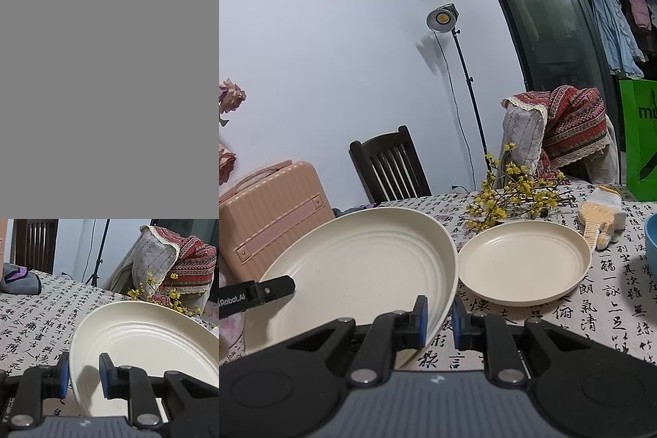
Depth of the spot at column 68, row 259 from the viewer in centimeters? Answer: 170.6 centimeters
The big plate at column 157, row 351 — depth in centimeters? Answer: 21.7 centimeters
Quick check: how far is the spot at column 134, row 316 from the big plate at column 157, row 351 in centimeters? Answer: 4.5 centimeters
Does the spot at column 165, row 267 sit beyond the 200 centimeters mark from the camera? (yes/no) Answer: No
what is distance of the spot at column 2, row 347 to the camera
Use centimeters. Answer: 34.9 centimeters
